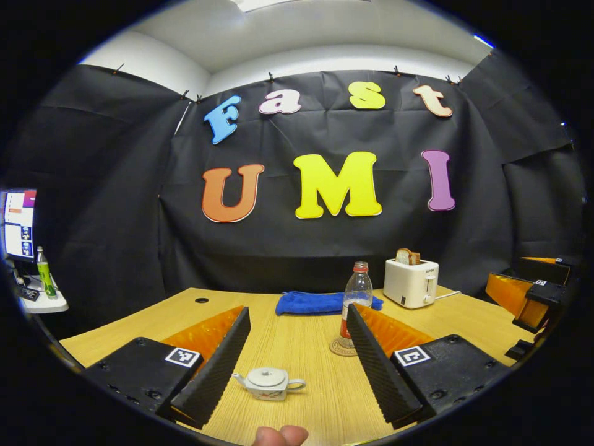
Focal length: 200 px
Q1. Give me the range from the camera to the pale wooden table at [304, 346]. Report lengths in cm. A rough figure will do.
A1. 36 cm

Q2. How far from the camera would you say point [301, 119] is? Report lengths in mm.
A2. 823 mm

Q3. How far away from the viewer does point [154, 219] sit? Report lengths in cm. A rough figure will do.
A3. 78 cm

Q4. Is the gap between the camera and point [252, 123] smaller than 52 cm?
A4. no

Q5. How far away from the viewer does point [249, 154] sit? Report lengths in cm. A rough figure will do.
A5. 86 cm

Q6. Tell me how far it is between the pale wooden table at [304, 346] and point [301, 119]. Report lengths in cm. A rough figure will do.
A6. 99 cm

